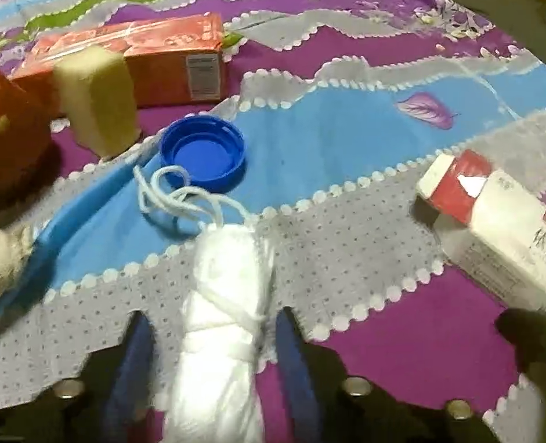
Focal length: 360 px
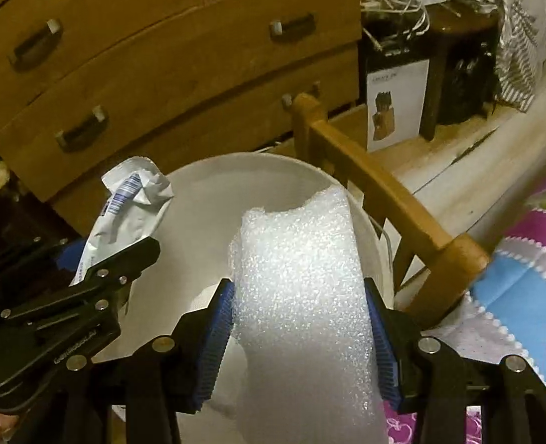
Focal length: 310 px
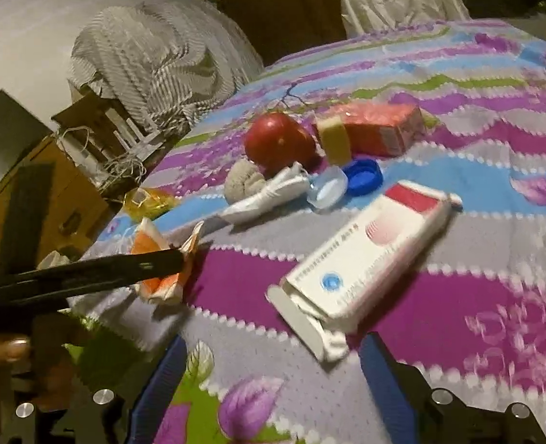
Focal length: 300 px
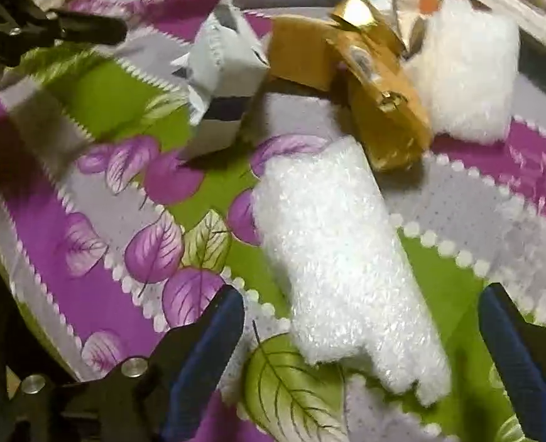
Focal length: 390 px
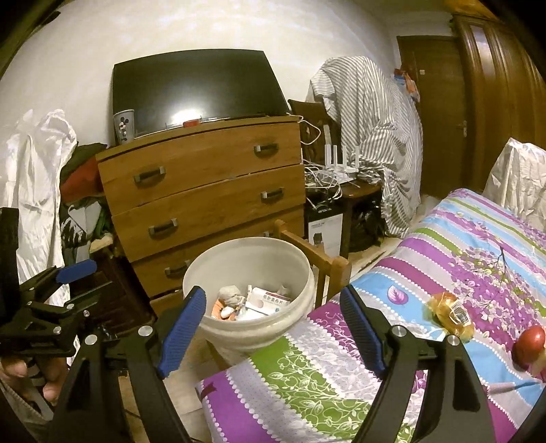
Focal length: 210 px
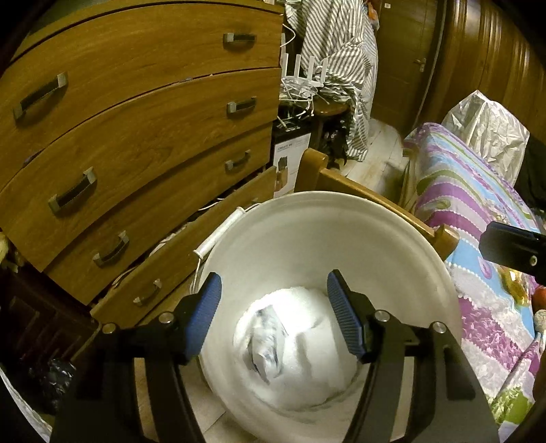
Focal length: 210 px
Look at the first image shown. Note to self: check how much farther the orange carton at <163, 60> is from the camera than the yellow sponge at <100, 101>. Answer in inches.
1.0

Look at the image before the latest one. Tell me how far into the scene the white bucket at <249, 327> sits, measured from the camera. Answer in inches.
10.5

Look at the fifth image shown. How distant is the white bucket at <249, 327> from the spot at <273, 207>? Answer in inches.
25.0

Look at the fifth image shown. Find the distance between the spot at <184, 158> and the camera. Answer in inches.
23.8

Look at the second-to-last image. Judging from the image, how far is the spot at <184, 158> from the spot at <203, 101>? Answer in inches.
15.3

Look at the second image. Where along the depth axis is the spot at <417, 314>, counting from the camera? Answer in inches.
9.0

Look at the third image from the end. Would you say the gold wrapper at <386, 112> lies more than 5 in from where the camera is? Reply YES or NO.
YES.

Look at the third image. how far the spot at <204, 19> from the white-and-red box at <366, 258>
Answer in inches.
88.0

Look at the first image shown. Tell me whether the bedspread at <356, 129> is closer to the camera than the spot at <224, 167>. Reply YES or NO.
NO.

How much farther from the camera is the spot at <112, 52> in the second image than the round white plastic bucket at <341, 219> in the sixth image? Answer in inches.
6.0

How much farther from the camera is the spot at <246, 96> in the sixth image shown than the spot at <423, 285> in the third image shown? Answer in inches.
12.5

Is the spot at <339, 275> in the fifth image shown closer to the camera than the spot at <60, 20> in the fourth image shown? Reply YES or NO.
NO.

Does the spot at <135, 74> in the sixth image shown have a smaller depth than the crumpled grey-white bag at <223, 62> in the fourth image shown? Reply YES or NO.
NO.

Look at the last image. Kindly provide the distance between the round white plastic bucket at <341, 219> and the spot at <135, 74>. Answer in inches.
15.7

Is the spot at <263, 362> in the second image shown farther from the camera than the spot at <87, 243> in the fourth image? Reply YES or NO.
NO.

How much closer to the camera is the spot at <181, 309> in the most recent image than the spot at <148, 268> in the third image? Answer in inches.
4.0

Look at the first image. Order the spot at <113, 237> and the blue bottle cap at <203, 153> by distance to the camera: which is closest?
spot at <113, 237>

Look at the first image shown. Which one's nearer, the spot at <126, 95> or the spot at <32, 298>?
spot at <32, 298>

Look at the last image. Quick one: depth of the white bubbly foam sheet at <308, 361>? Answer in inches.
9.7

